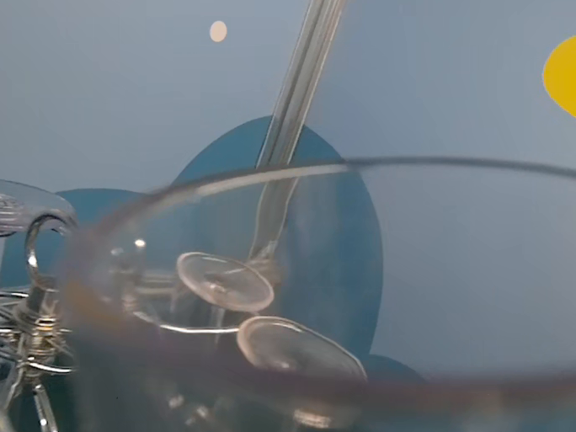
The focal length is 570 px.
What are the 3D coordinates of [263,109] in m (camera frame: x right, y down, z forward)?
(-0.027, -0.141, 0.885)

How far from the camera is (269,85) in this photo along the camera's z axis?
2.852ft

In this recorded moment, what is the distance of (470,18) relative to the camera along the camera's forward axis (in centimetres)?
73.4

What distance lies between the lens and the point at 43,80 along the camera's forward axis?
2.118 ft

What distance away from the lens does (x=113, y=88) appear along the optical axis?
2.308 feet

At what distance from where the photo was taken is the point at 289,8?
0.830m

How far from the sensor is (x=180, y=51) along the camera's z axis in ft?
2.427

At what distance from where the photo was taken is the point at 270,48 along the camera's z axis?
83.8 cm

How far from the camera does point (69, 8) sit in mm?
631

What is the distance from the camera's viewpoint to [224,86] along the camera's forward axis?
2.669ft

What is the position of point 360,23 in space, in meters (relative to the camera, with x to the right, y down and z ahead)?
(0.112, -0.252, 0.837)
